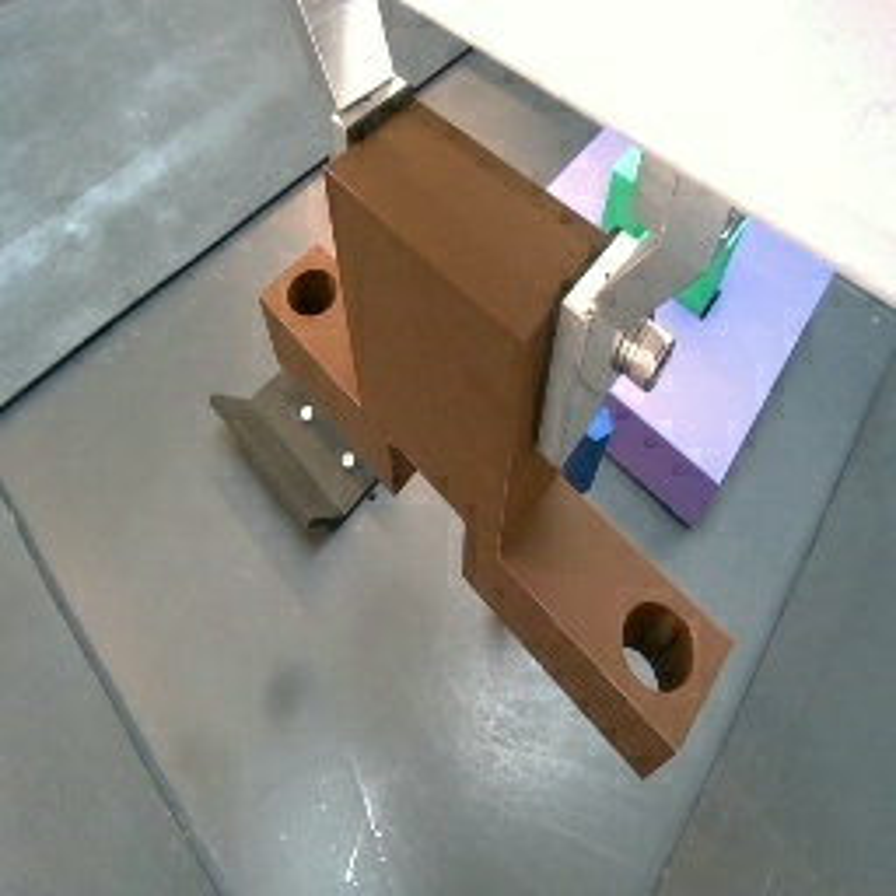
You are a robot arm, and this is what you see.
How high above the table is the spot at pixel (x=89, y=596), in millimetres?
0mm.
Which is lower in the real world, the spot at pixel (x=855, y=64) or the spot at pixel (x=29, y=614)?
The spot at pixel (x=29, y=614).
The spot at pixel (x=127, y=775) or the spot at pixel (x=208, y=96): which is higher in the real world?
The spot at pixel (x=208, y=96).
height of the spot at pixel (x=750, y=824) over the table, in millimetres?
22mm.
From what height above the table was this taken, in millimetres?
376mm.
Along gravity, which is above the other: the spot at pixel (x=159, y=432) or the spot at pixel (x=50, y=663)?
The spot at pixel (x=50, y=663).
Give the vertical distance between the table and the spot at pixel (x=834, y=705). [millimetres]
20mm.
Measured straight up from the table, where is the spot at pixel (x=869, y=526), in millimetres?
23mm.
